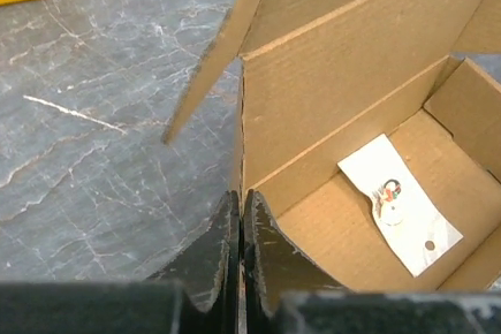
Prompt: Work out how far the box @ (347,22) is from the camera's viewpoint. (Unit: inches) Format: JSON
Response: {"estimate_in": 5.9}

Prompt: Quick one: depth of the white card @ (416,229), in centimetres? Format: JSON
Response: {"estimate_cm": 26.4}

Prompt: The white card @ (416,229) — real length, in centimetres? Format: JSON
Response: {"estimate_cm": 7.7}

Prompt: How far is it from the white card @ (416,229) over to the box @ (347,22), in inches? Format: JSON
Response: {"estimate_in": 6.3}

